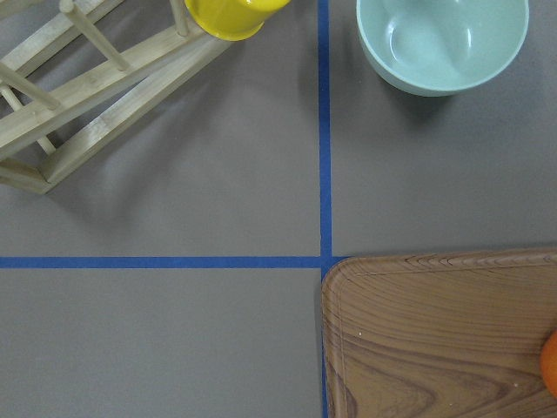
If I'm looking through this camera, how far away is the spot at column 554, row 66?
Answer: Estimated at 36.5 centimetres.
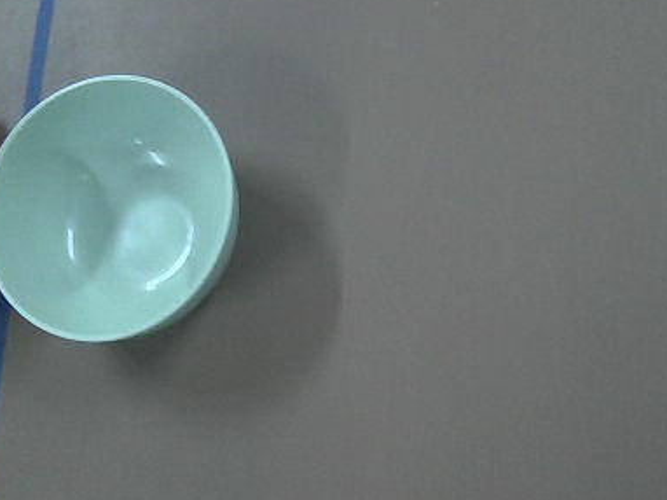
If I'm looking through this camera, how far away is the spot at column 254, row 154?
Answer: Estimated at 45.3 centimetres.
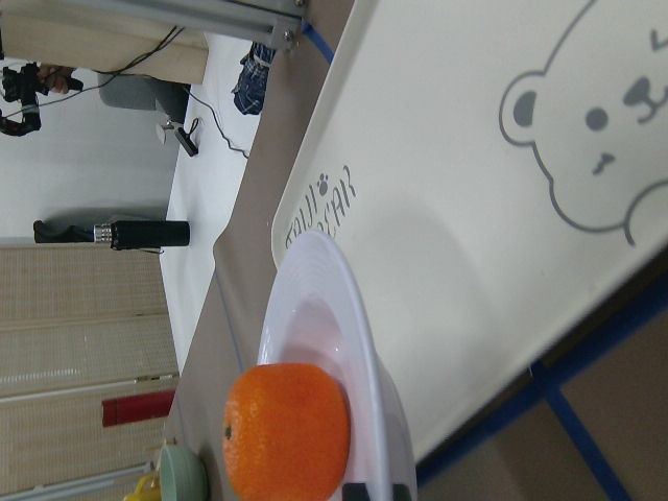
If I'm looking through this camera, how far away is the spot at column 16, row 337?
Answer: Estimated at 183.7 centimetres.
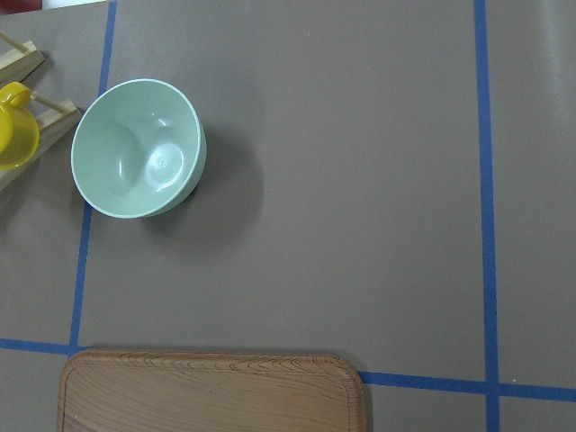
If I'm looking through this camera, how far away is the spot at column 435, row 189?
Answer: Estimated at 37.5 centimetres.
